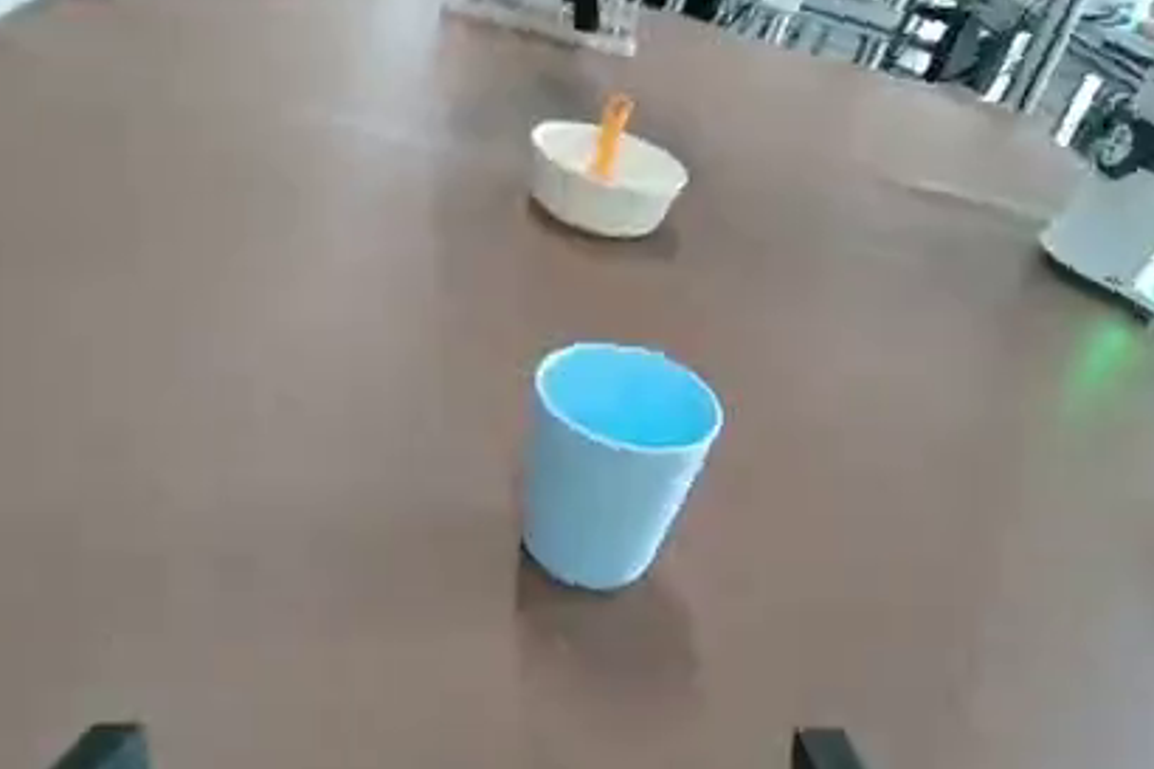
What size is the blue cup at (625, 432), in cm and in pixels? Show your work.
True size ≈ 10.2 cm
Edge pixels: (611, 585), (633, 347)
Size in pixels = √((633 - 611)² + (585 - 347)²) = 239 px
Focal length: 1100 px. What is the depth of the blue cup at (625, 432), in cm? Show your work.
Depth = focal length · true size / size in pixels = 1100 · 10.2 / 239 = 46.9 cm
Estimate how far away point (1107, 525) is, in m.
0.631
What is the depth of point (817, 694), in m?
0.451
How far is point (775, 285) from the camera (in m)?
0.804
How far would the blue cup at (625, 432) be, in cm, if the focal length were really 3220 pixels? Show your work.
Depth = focal length · true size / size in pixels = 3220 · 10.2 / 239 = 137.4 cm
